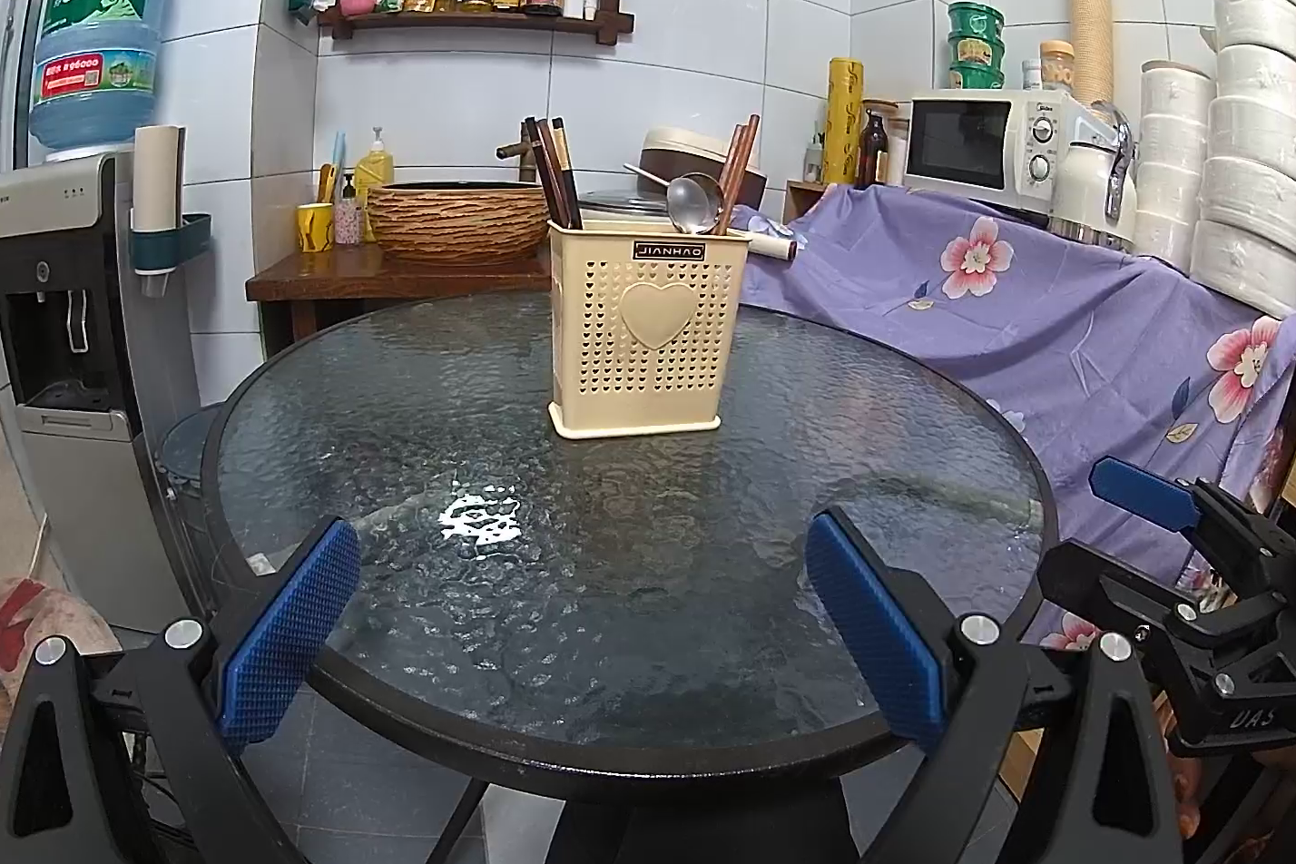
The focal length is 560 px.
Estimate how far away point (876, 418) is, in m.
0.485
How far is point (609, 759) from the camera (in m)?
0.170
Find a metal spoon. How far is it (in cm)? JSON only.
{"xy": [692, 198], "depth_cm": 42.0}
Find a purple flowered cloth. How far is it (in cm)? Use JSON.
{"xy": [1058, 325], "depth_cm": 60.6}
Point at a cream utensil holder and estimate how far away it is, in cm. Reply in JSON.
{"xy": [647, 334], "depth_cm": 40.4}
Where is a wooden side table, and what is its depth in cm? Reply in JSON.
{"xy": [314, 275], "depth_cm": 91.5}
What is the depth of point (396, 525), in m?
0.308
